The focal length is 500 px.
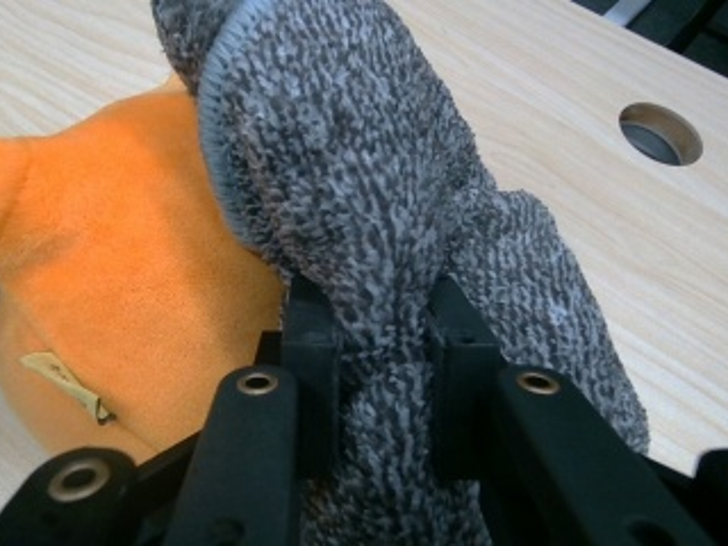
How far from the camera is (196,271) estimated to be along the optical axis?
0.103 m

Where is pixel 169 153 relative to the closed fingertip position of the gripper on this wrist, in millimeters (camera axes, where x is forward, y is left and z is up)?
(3, 46, 35)

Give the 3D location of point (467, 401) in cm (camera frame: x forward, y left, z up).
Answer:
(7.7, -1.6, -2.0)

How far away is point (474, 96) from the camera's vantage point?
293 millimetres

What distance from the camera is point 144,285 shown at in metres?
0.107

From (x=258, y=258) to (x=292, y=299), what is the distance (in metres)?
0.014

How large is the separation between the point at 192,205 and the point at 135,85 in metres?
0.181

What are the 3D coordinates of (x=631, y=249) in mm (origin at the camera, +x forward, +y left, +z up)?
(258, -133, 12)

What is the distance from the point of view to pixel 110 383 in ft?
0.335

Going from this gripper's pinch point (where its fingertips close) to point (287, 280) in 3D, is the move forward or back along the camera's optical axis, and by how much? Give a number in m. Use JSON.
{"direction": "back", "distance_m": 0.023}

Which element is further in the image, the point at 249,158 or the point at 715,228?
the point at 715,228

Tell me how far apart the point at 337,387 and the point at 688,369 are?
0.700 ft

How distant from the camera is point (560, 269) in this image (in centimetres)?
10.4

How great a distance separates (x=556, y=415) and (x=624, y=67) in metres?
0.341

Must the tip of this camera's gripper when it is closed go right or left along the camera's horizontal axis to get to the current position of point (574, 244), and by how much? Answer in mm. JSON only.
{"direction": "right", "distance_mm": 104}

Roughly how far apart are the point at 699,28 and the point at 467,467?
1286 millimetres

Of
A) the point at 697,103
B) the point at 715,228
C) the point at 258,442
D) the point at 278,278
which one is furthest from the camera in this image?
the point at 697,103

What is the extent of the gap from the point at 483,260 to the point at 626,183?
0.721ft

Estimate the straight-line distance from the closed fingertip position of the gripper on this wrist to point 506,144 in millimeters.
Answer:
199

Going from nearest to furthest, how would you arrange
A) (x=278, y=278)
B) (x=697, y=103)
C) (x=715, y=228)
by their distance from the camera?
(x=278, y=278), (x=715, y=228), (x=697, y=103)

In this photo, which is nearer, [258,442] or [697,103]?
[258,442]

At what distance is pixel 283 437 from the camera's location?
0.191ft

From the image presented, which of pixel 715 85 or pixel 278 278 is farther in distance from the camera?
pixel 715 85

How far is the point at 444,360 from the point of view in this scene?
7.6 cm

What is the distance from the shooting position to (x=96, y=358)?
0.106 m

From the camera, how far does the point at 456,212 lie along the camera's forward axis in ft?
0.331

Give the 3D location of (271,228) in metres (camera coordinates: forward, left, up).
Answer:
(0.084, 0.016, 0.008)
